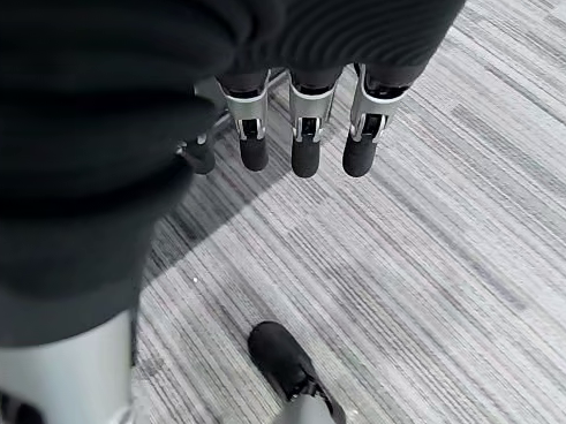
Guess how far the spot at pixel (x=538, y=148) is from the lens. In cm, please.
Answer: 64.6 centimetres or so.
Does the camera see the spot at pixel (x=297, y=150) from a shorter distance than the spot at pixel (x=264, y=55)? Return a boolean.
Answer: False
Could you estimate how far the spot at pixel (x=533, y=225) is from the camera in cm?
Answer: Approximately 59.3 centimetres.
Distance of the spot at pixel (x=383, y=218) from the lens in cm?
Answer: Roughly 61.0 centimetres from the viewpoint.
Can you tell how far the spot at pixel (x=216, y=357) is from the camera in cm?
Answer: I'd say 54.4 centimetres.
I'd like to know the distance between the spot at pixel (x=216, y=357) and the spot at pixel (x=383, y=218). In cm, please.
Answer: That's roughly 34.7 centimetres.
